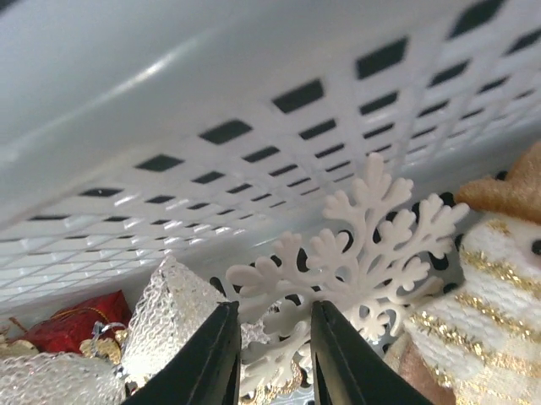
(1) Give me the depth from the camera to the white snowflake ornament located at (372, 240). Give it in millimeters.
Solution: About 103 mm from the camera.
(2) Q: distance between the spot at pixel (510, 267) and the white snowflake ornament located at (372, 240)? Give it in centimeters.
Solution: Roughly 4.0 cm in a straight line.
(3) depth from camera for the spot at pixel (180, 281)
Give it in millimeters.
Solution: 113 mm or so.
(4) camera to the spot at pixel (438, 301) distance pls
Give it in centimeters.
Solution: 10.7 cm from the camera.
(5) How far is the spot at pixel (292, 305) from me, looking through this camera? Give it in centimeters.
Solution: Close to 10.6 cm.
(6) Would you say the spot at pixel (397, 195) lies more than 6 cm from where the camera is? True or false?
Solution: True
